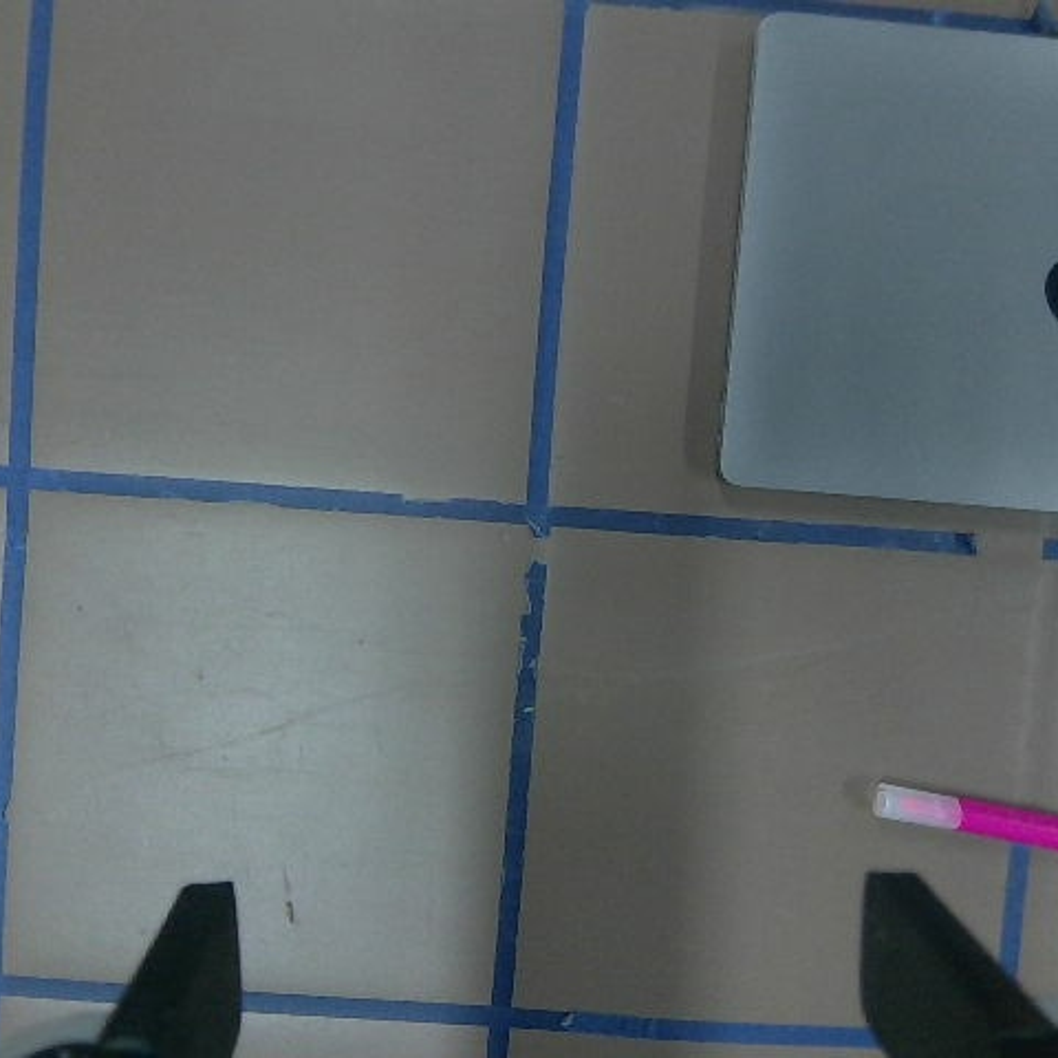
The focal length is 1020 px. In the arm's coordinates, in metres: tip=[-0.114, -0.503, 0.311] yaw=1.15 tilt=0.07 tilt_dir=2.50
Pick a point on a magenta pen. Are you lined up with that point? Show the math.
Magenta pen: pixel (1034, 827)
Spot straight below the gripper: (482, 628)
Gap right in the picture ≈ 0.256 m
Gap up in the picture ≈ -0.096 m
Picture right, in the arm's axes = (cos(yaw), sin(yaw)) = (cos(1.15), sin(1.15)) = (0.408, 0.913)
Picture up, in the arm's axes = (-sin(yaw), cos(yaw)) = (-0.913, 0.408)
Move = gap right · picture right + gap up · picture up = 0.256 · (0.408, 0.913) + (-0.096) · (-0.913, 0.408) = (0.192, 0.195) m
Target = tip + move = (-0.114, -0.503) + (0.192, 0.195) = (0.078, -0.308) m
Length of the move = √(0.192² + 0.195²) = 0.274 m
Lined up (within 0.02 m)? 0.274 ≥ 0.02, so no
